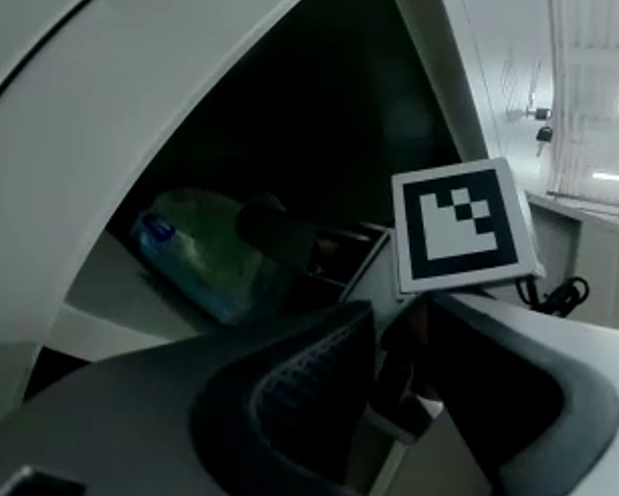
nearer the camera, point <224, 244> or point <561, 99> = point <224, 244>
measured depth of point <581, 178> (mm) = 4121
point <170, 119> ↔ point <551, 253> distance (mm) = 308
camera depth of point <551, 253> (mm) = 233
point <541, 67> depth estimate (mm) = 357
